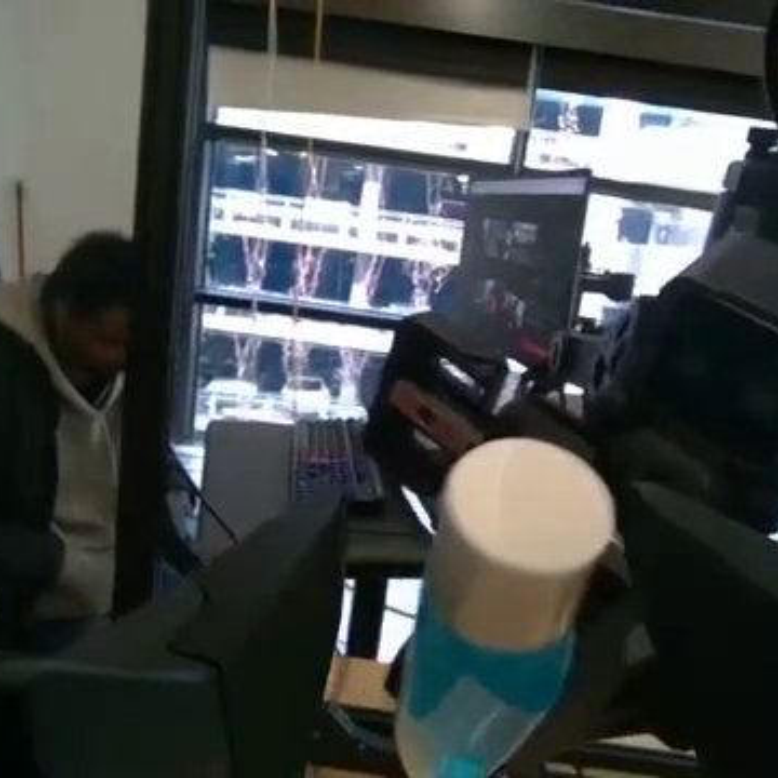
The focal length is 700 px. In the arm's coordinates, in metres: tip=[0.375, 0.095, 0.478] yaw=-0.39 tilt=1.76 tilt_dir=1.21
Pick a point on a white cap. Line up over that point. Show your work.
White cap: at (526, 532)
Going straight down, the gripper lands at: (465, 728)
Offset right in the picture ≈ 0.000 m
Offset up in the picture ≈ -0.025 m (measured in the arm's xy plane; from this camera angle, the point appears above the landing spot)
Picture right, in the arm's axes = (cos(yaw), sin(yaw)) = (cos(-0.39), sin(-0.39)) = (0.925, -0.380)
Picture up, in the arm's axes = (-sin(yaw), cos(yaw)) = (0.380, 0.925)
Move = offset right · picture right + offset up · picture up = 0.000 · (0.925, -0.380) + (-0.025) · (0.380, 0.925) = (-0.010, -0.023) m
New position = tip + move = (0.375, 0.095) + (-0.010, -0.023) = (0.365, 0.072) m
Length of the move = √((-0.010)² + (-0.023)²) = 0.025 m
Lined up before moving (within 0.02 m)? 0.025 ≥ 0.02, so no
